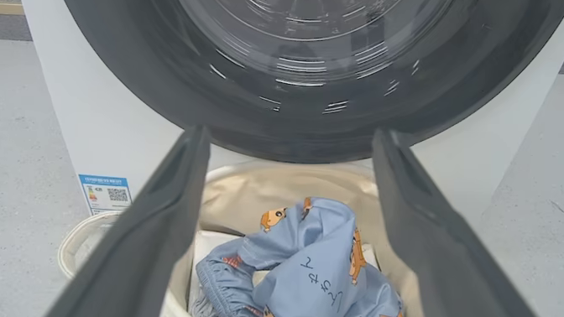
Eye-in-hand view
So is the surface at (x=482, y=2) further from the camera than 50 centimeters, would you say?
No.
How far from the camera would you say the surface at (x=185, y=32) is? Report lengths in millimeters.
433 millimeters.
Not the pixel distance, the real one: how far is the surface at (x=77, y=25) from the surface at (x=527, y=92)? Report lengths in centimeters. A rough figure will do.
51 centimeters.
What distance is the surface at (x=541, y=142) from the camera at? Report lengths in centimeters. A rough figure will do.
92 centimeters.
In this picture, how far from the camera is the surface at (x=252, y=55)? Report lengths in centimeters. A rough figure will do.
46 centimeters.
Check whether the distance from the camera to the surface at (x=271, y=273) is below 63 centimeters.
Yes.
